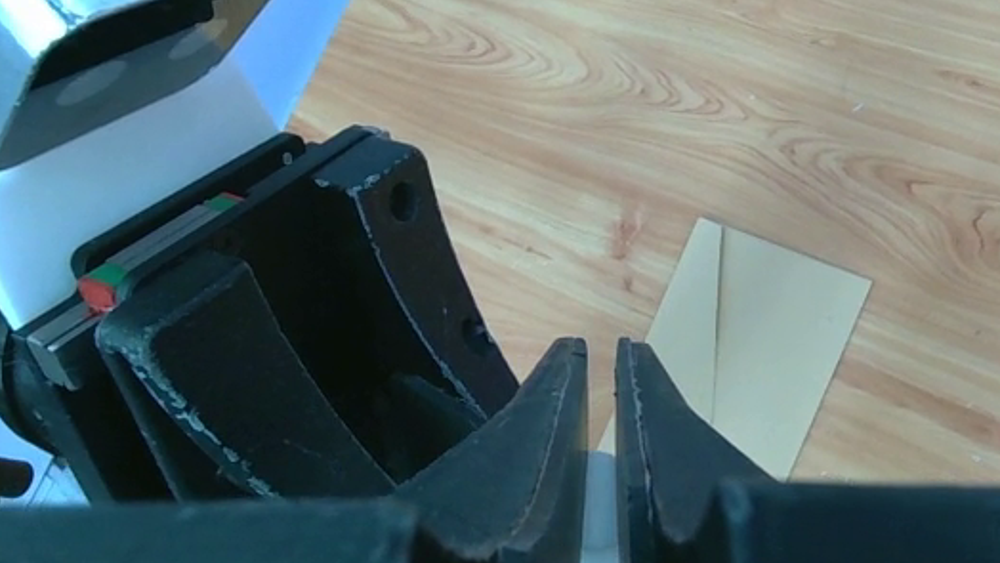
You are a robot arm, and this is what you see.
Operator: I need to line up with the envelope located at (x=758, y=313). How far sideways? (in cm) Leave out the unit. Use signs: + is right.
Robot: 9.7
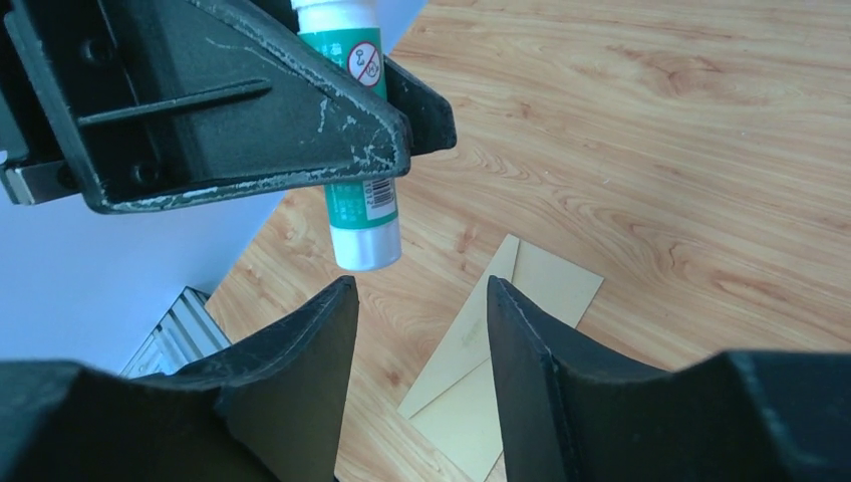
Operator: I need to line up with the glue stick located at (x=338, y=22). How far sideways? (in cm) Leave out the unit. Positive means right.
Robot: -1.2
